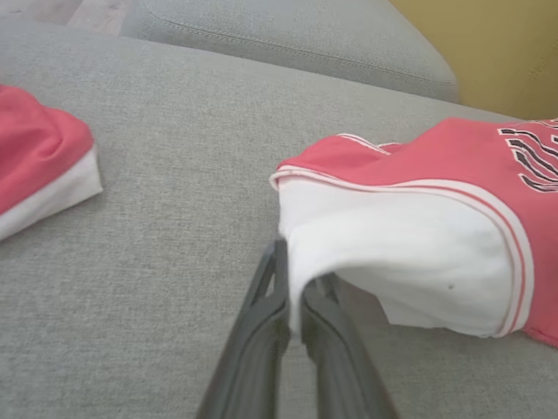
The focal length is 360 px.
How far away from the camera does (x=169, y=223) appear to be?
176mm

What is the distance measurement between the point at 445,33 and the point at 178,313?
809 millimetres

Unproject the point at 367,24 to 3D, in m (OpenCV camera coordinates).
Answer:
(0.150, -0.312, 0.605)

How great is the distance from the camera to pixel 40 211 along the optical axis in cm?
15.5

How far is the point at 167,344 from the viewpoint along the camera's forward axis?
138 millimetres

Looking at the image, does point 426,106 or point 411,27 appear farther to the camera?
point 411,27

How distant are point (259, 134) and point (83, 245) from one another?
0.131 meters

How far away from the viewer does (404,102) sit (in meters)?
0.362

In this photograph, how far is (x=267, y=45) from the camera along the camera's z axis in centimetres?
51.1

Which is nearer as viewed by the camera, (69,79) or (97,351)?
(97,351)

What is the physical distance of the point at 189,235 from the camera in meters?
0.174

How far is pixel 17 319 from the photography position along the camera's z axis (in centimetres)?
13.2

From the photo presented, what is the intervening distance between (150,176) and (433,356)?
6.58 inches

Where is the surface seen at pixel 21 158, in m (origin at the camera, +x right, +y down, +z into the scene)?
(-0.110, -0.022, 0.155)

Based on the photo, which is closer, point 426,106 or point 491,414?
point 491,414

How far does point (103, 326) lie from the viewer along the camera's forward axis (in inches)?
5.40

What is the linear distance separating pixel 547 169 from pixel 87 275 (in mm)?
249

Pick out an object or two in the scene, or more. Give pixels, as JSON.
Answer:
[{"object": "garment", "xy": [402, 262]}]
